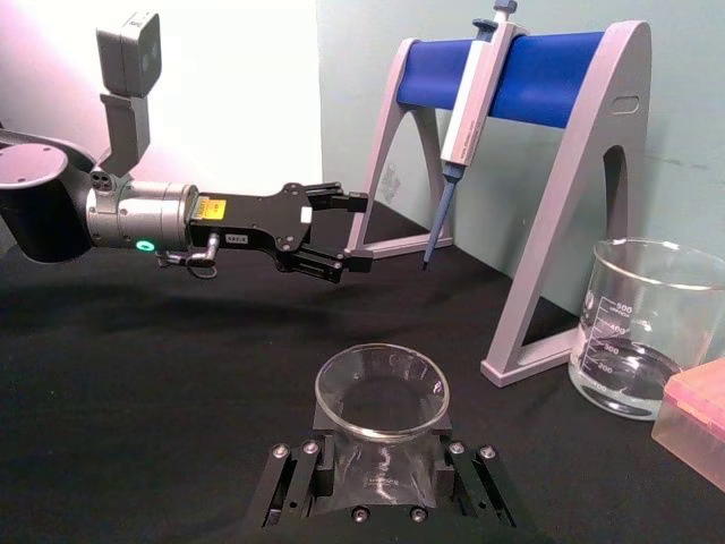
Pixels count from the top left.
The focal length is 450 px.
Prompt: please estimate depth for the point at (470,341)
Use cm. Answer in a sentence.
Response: It's about 42.9 cm away.

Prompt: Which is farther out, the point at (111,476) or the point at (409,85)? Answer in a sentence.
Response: The point at (409,85) is the farther one.

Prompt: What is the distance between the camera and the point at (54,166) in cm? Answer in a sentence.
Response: It's about 33.0 cm away.

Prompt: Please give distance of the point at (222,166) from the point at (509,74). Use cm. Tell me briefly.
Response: About 80.4 cm apart.

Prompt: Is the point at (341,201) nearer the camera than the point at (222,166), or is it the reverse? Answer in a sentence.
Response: The point at (341,201) is nearer.

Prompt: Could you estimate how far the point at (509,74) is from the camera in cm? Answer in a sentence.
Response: The camera is 37.7 cm from the point at (509,74).

